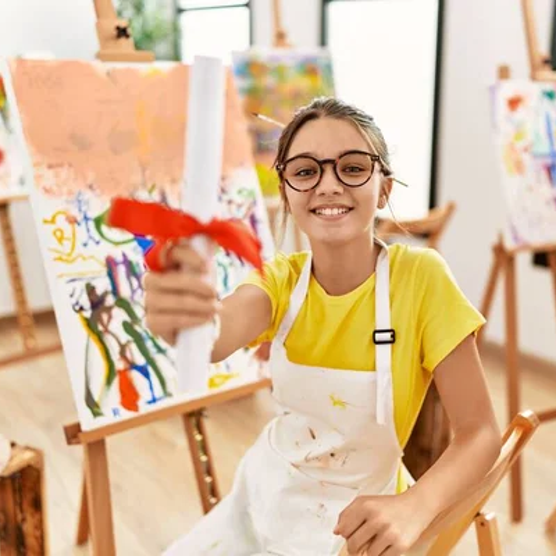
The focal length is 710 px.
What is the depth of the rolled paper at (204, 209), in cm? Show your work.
Edge pixels: (208, 55), (191, 395)
True size ≈ 30.8 cm
Size in the image = √((208 - 191)² + (395 - 55)²) = 340 px
Distance = focal length · true size / size in the image = 710 · 30.8 / 340 = 64.3 cm
